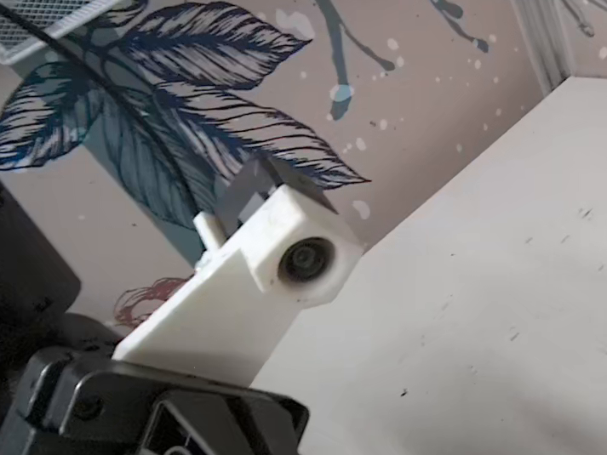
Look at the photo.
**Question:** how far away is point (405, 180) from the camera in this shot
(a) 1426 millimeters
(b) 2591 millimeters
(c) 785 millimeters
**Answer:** (c)

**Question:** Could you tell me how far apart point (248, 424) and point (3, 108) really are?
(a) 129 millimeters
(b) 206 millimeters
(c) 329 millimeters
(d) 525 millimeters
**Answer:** (d)

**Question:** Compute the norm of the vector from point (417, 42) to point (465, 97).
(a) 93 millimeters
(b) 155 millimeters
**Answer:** (a)

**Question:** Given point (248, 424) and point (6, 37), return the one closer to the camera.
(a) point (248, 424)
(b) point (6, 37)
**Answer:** (a)

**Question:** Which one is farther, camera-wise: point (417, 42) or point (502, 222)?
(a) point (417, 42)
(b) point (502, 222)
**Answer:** (a)

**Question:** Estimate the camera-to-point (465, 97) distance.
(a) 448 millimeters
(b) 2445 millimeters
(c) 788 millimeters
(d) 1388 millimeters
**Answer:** (c)

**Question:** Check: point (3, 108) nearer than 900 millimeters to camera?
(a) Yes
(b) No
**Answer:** (a)

